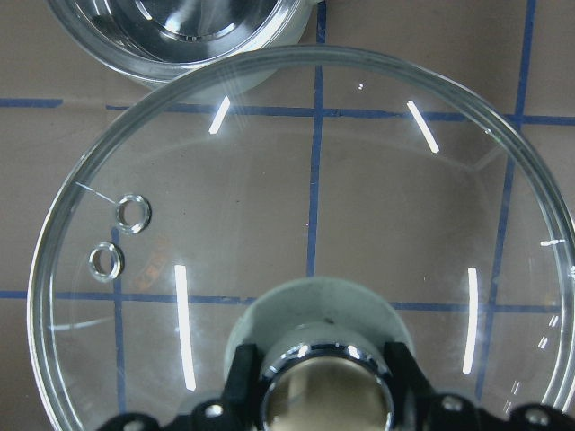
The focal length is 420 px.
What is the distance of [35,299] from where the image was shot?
185 millimetres

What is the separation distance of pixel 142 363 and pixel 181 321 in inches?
2.35

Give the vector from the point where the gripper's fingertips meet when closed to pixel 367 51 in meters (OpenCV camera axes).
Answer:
(0.021, -0.130, 0.019)

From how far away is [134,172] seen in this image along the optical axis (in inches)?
17.72

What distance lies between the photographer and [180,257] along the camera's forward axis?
1.696 ft

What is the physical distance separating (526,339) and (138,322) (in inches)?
19.29

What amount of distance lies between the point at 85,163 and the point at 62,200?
19mm

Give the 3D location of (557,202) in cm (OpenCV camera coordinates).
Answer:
(12.0, -0.5, 18.8)

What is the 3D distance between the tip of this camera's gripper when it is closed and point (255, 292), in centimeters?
37.5

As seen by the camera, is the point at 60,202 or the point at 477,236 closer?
the point at 60,202

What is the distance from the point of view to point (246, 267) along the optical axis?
0.522 metres

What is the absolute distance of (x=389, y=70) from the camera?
18.1 cm

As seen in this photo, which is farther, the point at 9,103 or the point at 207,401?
the point at 9,103

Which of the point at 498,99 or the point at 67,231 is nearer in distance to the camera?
the point at 67,231

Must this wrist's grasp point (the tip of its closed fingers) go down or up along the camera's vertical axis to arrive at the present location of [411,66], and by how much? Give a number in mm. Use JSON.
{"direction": "up", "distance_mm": 124}

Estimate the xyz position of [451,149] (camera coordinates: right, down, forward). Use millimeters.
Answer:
(189, -76, 496)

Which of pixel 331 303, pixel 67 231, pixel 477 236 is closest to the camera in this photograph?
pixel 331 303

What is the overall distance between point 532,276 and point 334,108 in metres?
0.328

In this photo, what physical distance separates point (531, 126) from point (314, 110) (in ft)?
0.846

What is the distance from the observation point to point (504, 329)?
538 millimetres

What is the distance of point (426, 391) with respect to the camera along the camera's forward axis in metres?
0.118

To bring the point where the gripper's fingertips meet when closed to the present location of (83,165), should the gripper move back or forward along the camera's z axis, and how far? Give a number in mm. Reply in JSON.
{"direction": "forward", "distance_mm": 22}

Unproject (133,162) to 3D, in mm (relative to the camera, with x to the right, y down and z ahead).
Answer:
(-173, -55, 451)

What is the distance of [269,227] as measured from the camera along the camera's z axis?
0.514m

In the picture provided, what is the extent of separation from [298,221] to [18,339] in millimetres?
400

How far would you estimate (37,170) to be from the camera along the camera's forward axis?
0.501 meters

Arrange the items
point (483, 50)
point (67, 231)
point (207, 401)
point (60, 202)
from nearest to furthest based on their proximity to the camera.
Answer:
point (207, 401) < point (60, 202) < point (67, 231) < point (483, 50)
